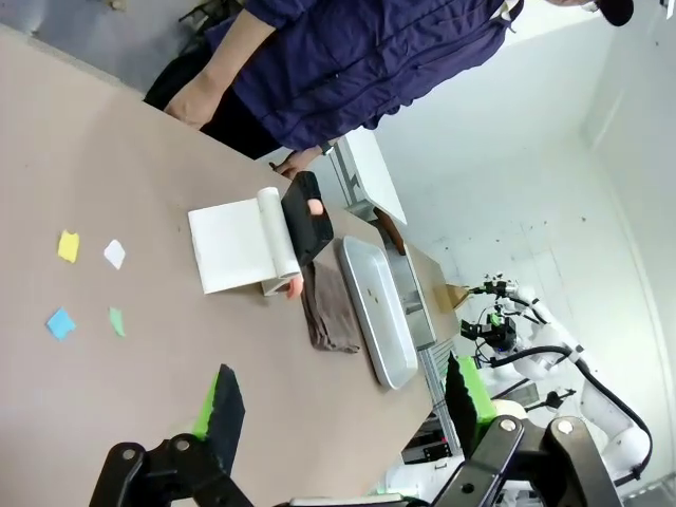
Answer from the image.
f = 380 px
I need to know which of the brown cloth and the white stand at (243, 245) is farther from the camera.
=> the brown cloth
Any idea how wide the white stand at (243, 245) is?
=> 11.3 centimetres
